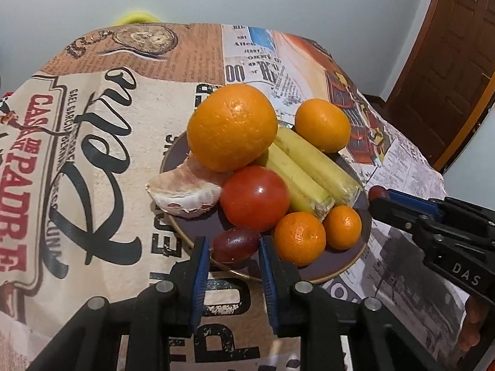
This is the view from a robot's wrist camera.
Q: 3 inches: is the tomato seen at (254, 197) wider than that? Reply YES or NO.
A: NO.
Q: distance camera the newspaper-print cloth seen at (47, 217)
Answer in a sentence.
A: It's roughly 5.6 inches from the lens.
